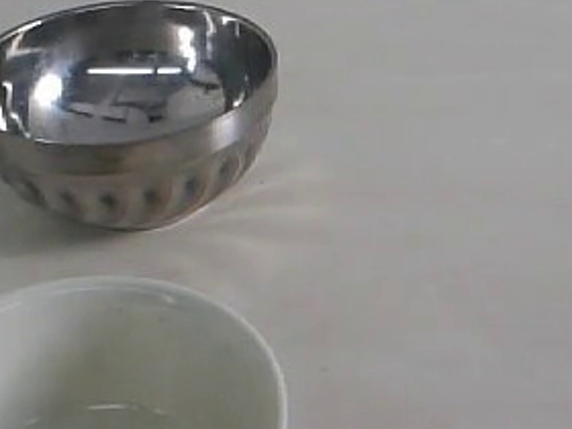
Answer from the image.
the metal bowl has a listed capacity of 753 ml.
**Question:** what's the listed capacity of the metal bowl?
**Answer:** 753 ml

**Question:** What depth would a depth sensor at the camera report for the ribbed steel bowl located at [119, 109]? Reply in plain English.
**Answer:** Roughly 47.2 cm from the viewpoint.

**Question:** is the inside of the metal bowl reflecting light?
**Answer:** yes, there are bright reflections inside it.

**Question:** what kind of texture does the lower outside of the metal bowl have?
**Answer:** ribbed with vertical dents

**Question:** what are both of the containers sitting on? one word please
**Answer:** table

